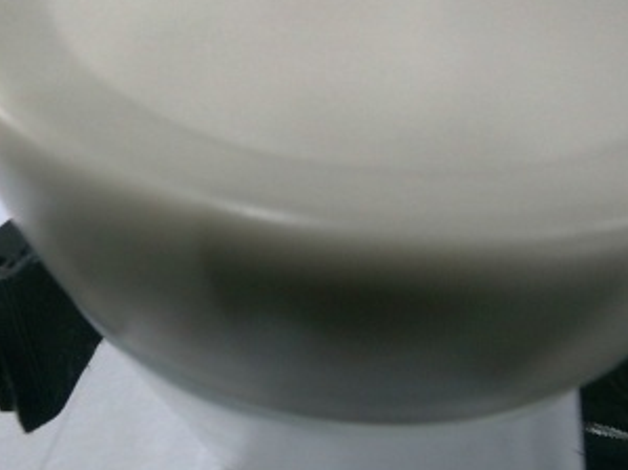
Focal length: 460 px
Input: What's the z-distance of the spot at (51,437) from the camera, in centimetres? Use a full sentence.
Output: The depth of the spot at (51,437) is 16.9 cm.
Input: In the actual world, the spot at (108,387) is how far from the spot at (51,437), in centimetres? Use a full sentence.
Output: The 3D distance between the spot at (108,387) and the spot at (51,437) comes to 2.6 cm.
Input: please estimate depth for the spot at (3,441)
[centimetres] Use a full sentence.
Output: The camera's distance to the spot at (3,441) comes out to 16.6 cm.
